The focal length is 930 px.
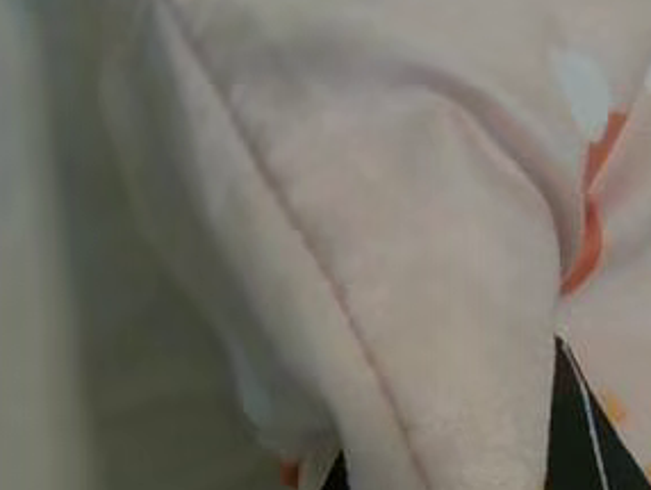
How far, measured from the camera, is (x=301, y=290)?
0.08m

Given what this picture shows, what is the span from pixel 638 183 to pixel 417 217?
2.39 inches

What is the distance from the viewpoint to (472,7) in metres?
0.12

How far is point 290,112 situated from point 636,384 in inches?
2.31

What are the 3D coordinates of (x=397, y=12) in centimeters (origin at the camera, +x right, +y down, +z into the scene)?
(0.9, -3.0, 11.9)

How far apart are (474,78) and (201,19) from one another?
3.5cm

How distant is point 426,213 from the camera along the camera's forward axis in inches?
3.48

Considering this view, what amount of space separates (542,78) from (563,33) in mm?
17

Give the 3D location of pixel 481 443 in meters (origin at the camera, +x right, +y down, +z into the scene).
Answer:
(0.012, 0.015, 0.073)

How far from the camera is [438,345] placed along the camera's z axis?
0.08 metres

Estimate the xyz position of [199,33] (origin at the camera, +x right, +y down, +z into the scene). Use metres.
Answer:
(-0.015, -0.026, 0.112)

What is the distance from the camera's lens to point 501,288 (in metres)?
0.09

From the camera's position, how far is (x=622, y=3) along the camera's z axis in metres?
0.15

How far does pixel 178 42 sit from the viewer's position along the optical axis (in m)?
0.11

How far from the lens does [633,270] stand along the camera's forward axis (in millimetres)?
129

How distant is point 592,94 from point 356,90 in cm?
4.3

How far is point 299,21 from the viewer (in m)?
0.12
